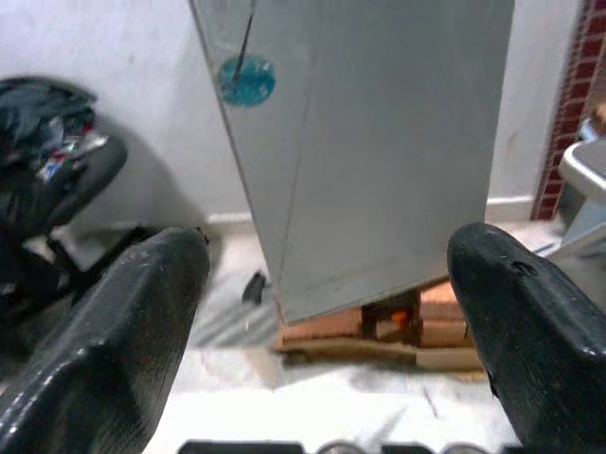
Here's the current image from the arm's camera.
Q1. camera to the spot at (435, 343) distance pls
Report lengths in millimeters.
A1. about 869 mm

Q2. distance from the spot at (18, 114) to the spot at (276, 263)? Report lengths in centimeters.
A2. about 81.1 cm

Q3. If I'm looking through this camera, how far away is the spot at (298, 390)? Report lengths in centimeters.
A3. about 90.0 cm

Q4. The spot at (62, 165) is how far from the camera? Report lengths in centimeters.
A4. about 93.2 cm

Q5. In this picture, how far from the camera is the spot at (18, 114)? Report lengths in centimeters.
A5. about 95.6 cm

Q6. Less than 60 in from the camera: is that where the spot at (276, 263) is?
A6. yes

